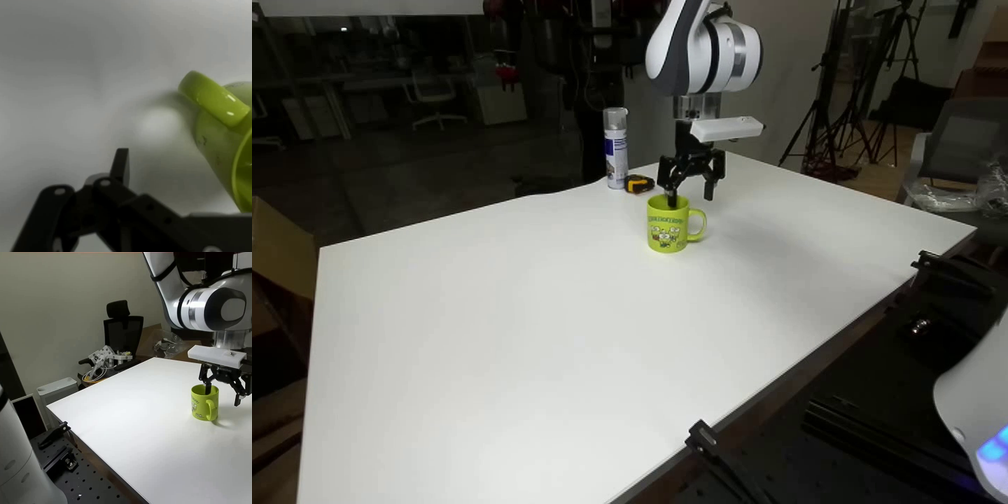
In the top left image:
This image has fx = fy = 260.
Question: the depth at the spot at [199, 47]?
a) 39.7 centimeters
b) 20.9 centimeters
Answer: b

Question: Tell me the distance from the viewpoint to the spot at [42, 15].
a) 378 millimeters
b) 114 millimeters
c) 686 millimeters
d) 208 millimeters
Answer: d

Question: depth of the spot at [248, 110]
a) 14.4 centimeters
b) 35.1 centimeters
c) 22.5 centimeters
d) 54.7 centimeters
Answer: a

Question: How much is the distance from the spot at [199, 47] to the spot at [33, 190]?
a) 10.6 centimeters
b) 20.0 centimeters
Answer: b

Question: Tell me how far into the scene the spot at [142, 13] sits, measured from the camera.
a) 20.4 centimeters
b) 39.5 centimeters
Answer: a

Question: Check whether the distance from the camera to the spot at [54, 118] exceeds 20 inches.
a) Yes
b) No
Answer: b

